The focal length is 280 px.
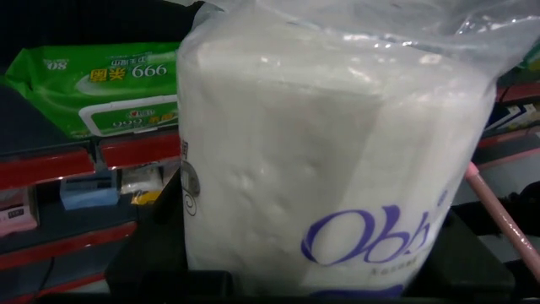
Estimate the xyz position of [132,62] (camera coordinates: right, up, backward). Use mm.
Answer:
(-146, 96, -291)

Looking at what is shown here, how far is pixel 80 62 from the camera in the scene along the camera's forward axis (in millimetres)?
276

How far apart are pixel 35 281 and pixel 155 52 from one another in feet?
3.516

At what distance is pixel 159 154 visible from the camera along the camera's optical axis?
1.261 ft

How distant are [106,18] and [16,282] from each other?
99.5 cm

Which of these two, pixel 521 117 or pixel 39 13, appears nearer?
pixel 39 13

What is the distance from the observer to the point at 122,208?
28.05 inches

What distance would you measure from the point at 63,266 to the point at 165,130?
0.953 m

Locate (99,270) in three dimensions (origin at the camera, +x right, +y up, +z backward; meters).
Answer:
(-0.618, -0.425, -1.000)

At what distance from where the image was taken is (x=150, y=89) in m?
0.288

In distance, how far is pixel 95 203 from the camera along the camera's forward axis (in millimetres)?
685

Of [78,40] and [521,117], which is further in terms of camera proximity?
[521,117]

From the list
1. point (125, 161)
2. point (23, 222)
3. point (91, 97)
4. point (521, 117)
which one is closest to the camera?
point (91, 97)

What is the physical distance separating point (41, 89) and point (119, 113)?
6.7 cm

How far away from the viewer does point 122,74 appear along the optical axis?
0.283 meters

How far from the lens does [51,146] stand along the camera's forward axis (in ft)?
1.095

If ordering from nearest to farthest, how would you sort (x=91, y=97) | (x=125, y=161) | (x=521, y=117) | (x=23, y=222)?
(x=91, y=97)
(x=125, y=161)
(x=23, y=222)
(x=521, y=117)

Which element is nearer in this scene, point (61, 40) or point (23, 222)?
point (61, 40)

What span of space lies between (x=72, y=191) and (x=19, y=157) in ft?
1.295

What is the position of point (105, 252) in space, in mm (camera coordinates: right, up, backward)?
(-612, -368, -1022)

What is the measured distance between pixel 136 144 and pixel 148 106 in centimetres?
8.3

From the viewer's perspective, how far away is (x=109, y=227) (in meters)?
0.692

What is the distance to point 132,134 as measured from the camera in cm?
35.0
